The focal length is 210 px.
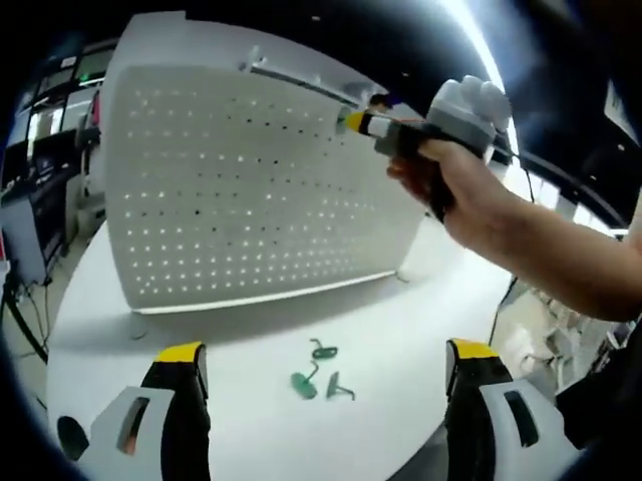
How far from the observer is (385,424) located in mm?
213

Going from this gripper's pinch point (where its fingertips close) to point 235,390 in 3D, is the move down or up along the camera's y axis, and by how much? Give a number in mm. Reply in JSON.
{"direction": "down", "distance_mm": 142}

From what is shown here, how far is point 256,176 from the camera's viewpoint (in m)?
0.273

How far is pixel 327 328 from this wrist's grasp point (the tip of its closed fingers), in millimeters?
274

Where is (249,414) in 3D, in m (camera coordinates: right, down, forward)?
(-0.094, 0.211, 0.192)

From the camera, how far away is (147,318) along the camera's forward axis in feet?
0.827

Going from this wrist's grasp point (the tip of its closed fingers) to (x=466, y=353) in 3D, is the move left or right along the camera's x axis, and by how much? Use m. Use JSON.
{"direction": "right", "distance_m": 0.072}

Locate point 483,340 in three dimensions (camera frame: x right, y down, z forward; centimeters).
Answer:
(43.3, 25.8, 41.9)

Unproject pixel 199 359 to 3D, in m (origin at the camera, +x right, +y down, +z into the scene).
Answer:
(-0.060, 0.055, 0.079)

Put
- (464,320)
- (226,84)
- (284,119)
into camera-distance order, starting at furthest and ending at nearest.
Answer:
1. (464,320)
2. (284,119)
3. (226,84)

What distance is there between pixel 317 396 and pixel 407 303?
35.9cm

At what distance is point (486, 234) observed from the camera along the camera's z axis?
0.143m

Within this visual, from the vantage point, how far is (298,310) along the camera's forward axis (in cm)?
40.2

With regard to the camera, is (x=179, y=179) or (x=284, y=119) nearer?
(x=179, y=179)

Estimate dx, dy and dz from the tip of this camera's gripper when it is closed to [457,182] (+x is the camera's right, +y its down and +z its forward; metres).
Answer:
(0.111, -0.101, 0.019)

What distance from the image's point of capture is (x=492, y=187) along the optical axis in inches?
4.89

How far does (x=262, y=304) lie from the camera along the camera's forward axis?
0.386 meters

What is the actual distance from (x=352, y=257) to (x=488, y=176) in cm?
37.2

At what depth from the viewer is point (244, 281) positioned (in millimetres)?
349

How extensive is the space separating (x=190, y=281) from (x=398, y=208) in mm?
470

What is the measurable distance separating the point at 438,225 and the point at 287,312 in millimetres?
1702

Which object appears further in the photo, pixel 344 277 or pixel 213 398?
pixel 344 277

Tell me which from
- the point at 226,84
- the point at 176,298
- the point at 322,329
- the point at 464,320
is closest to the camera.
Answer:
the point at 226,84

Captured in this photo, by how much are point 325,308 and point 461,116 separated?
398mm

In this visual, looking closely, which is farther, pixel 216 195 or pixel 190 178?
pixel 216 195

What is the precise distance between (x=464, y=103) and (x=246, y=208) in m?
0.295

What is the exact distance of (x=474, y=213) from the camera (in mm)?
142
